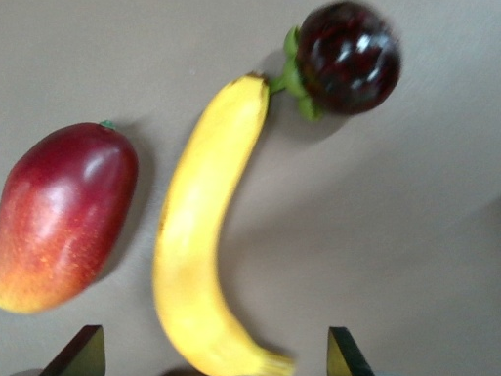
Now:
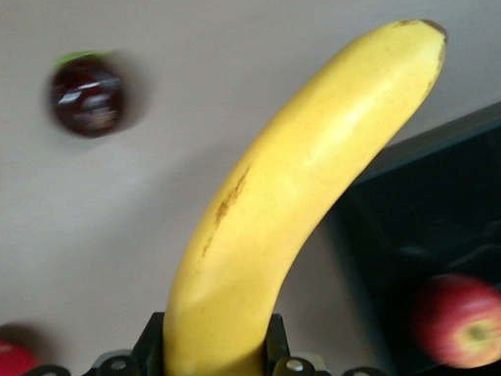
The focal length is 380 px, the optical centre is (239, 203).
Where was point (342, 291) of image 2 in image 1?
out of view
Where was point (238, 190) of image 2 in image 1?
moved
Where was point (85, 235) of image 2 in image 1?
[294, 233]
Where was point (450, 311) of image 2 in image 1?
out of view
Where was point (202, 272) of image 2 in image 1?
moved
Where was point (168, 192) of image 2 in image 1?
[409, 165]
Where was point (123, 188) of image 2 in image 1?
[348, 162]
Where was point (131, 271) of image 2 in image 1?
[356, 280]
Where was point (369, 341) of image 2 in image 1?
out of view
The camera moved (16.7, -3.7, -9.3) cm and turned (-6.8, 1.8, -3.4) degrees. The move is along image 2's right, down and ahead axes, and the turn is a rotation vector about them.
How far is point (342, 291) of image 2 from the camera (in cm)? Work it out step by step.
Same point in image 1: out of view, so can't triangulate
Depth ≈ 35.8 cm
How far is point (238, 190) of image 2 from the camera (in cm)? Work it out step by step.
Same point in image 1: it moved, so can't triangulate
Depth ≈ 12.2 cm
